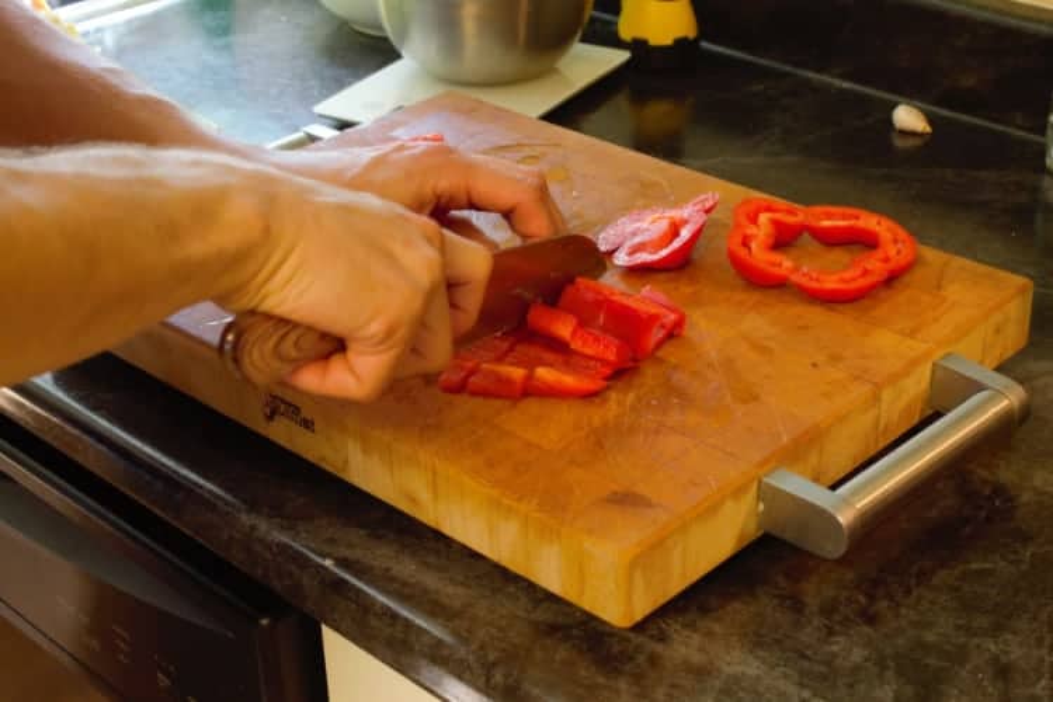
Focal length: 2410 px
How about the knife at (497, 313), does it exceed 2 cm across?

yes

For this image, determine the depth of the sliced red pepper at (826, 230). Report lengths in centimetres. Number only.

115.6

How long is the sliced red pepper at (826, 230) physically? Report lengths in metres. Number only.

0.089

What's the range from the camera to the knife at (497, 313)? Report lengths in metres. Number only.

1.084

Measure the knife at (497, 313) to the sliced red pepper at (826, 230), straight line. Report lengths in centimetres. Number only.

17.7

